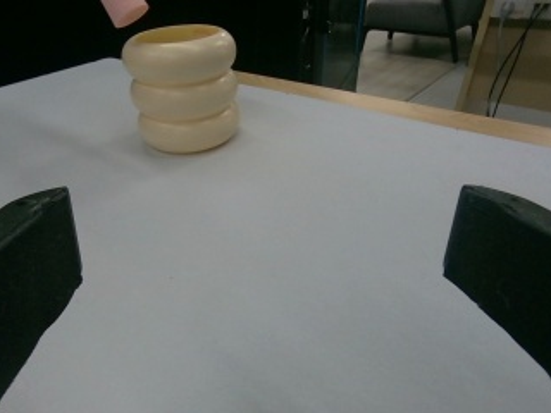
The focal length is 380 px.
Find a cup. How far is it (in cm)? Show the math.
Position in the image: (183, 85)
Edges: (131, 92), (236, 86)
Apparent span = √((236 - 131)² + (92 - 86)²) = 105 px
True span ≈ 9.5 cm
Depth = focal length × true span / apparent span = 380 × 9.5 / 105 = 34.4 cm
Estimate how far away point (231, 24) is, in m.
1.325
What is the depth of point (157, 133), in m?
0.347
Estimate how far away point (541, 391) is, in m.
0.156
